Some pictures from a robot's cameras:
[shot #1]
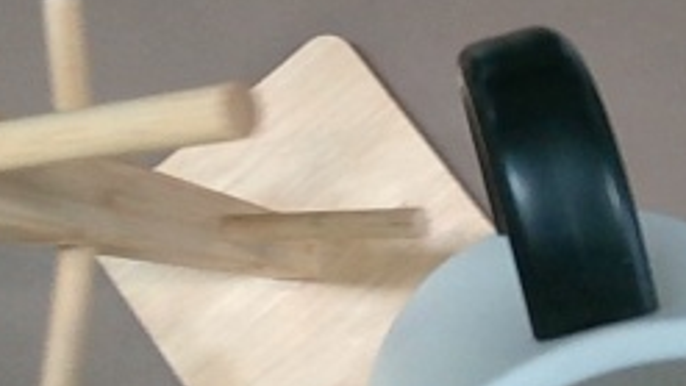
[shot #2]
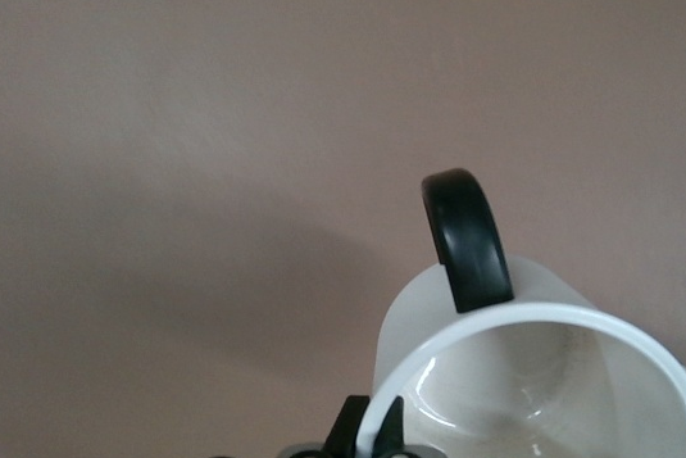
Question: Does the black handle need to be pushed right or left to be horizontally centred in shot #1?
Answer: Left.

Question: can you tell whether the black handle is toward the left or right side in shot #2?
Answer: Right.

